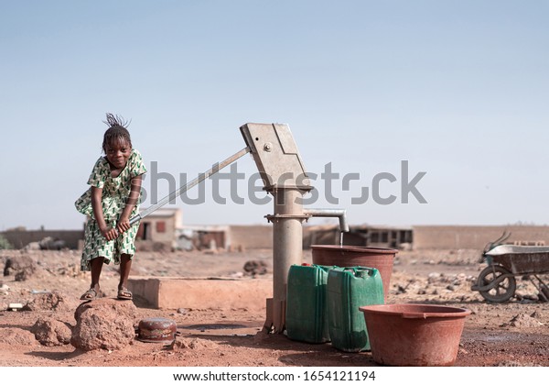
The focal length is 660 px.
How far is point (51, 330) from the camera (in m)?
5.68
